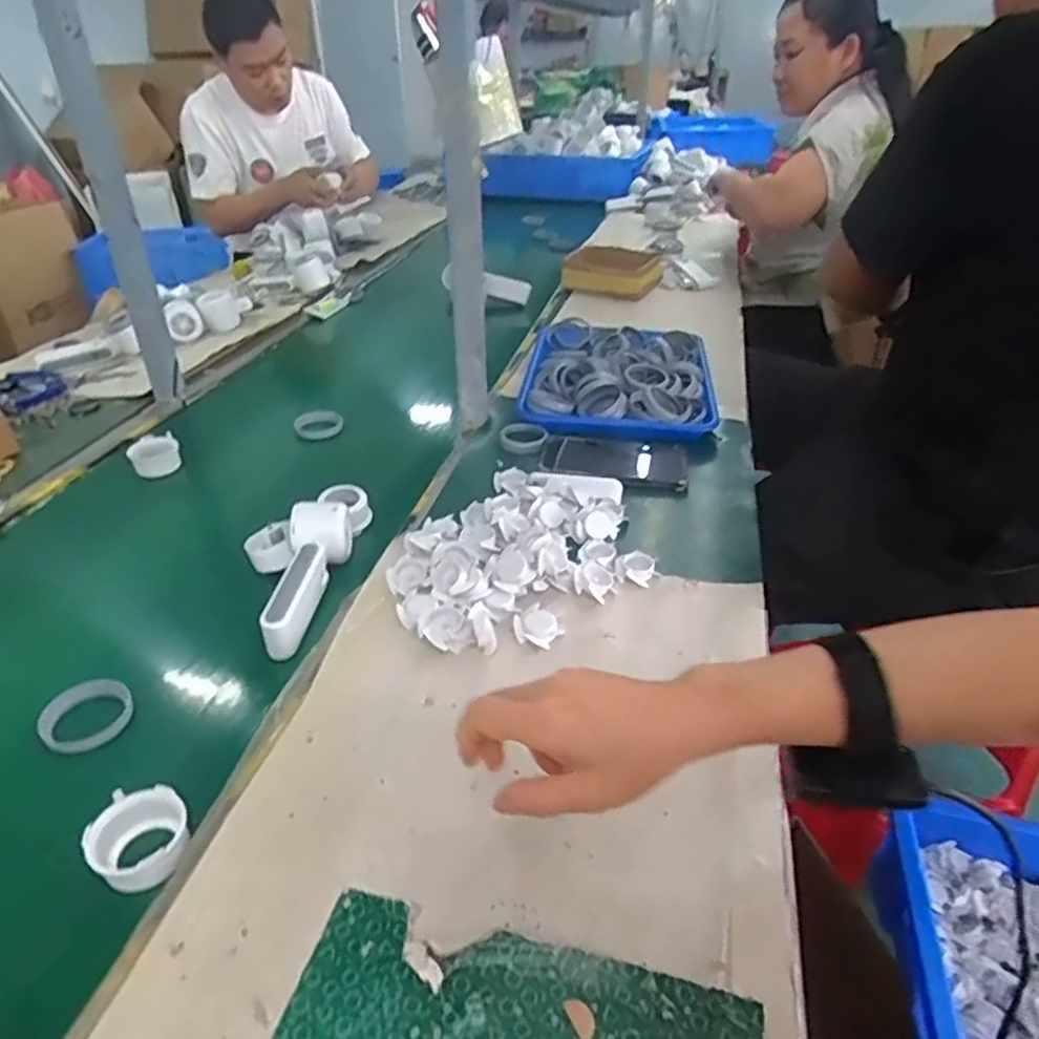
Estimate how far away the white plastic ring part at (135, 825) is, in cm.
42.8
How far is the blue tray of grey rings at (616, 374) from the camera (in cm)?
96.3
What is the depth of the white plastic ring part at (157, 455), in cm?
82.2
